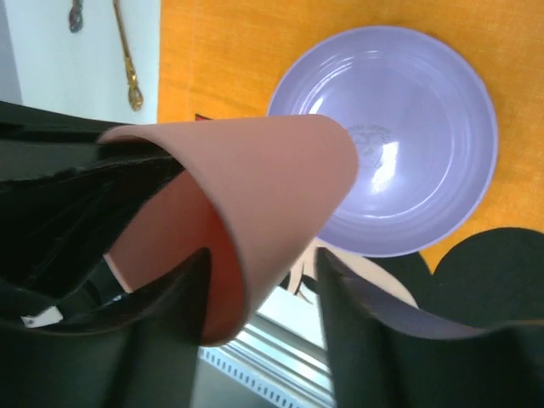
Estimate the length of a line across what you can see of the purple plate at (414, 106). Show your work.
Actual size ~ 18.9 cm
Edge pixels: (347, 31), (435, 241)
Apparent size = sqrt((435 - 347)**2 + (241 - 31)**2) = 228 px
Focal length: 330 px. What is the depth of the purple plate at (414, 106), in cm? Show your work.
Depth = focal length * actual size / apparent size = 330 * 18.9 / 228 = 27.4 cm
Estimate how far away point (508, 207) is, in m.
0.27
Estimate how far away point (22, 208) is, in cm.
10.5
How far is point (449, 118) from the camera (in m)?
0.27
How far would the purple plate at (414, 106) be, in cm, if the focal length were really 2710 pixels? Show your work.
Depth = focal length * actual size / apparent size = 2710 * 18.9 / 228 = 224.6 cm
